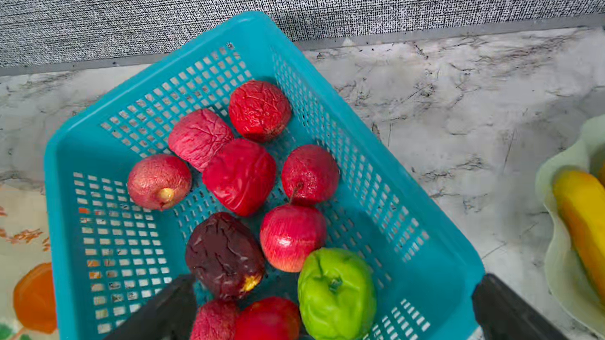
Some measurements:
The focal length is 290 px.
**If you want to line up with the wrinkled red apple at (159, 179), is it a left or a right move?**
Should be left.

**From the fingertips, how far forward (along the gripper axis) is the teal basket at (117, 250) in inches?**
5.3 in.

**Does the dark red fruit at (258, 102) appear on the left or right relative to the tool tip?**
Should be left.

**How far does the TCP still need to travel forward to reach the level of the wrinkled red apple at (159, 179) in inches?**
That'd be 7.6 in.

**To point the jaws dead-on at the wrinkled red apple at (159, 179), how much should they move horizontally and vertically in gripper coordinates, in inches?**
Move the gripper 7.6 in to the left and 3.5 in down.

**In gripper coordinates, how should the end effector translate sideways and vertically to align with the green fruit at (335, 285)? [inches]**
To line the gripper up with the green fruit at (335, 285) in its own frame, it should move 0.1 in to the left and 4.5 in down.

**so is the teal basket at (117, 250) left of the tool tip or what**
Yes

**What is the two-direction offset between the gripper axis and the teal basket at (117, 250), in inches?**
To line the gripper up with the teal basket at (117, 250) in its own frame, it should move 8.3 in to the left and 4.9 in down.

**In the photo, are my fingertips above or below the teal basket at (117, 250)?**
In the photo, the fingertips are below the teal basket at (117, 250).

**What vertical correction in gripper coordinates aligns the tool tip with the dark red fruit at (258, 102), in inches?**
The up/down offset of the dark red fruit at (258, 102) from the tool axis, in the gripper's frame, is 1.1 in down.

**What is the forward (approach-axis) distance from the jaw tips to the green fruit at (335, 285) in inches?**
Approx. 3.6 in.

